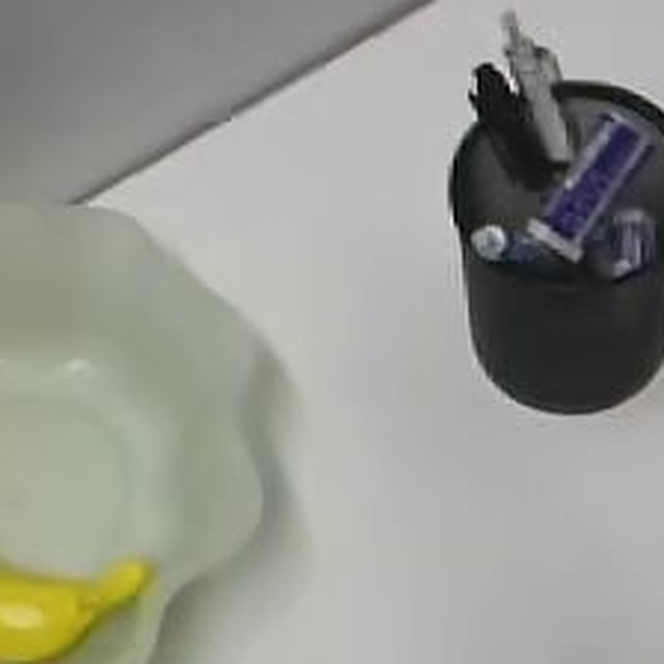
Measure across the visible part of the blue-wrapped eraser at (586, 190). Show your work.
Actual size ≈ 5.3 cm
Edge pixels: (550, 248), (629, 123)
Size in the image = √((629 − 550)² + (248 − 123)²) = 148 px
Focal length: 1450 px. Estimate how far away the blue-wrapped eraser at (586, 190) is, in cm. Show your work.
Depth = focal length × actual size / size in the image = 1450 × 5.3 / 148 = 51.9 cm
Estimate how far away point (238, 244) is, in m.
0.623
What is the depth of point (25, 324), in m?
0.589
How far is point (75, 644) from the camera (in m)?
0.530
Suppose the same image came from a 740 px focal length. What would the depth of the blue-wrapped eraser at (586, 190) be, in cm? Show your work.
Depth = focal length × actual size / size in the image = 740 × 5.3 / 148 = 26.5 cm
